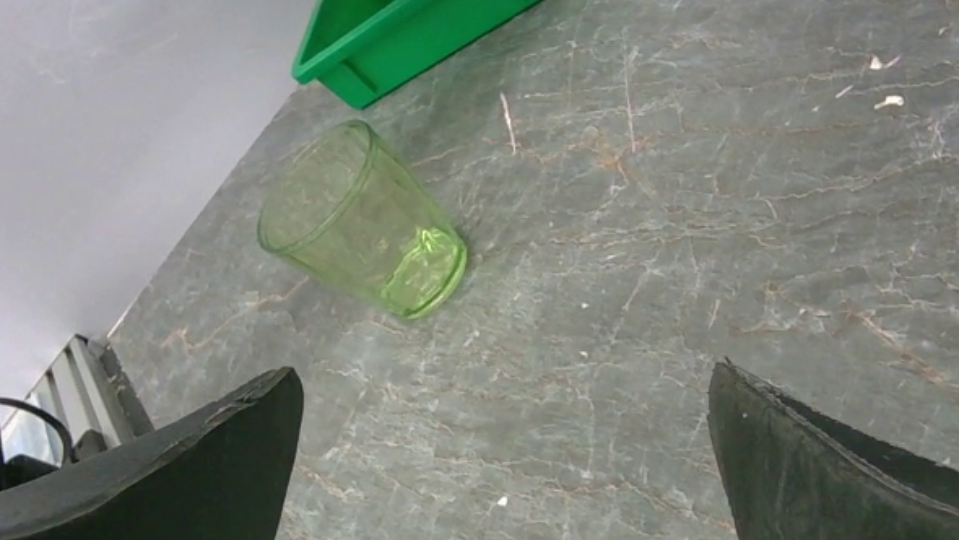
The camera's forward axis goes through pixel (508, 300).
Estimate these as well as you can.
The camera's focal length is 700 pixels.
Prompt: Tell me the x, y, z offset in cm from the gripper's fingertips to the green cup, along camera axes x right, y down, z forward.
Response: (-7.4, -5.5, 18.7)

